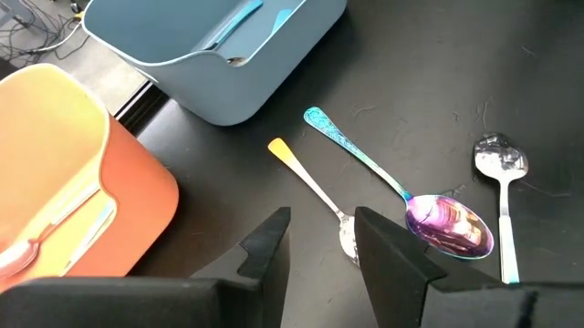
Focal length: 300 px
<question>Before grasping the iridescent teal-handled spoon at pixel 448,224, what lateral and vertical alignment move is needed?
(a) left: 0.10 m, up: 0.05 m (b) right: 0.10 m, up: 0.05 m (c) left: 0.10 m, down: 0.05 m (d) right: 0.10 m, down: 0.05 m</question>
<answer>(d)</answer>
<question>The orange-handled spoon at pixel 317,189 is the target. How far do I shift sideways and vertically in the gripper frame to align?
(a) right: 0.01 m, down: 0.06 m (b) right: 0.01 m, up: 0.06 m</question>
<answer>(a)</answer>
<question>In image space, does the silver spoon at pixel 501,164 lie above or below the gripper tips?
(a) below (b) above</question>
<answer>(b)</answer>
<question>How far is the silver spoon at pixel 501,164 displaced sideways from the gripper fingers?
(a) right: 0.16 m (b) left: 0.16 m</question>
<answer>(a)</answer>
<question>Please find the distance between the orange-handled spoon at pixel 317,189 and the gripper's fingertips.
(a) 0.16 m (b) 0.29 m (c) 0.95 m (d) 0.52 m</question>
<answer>(a)</answer>
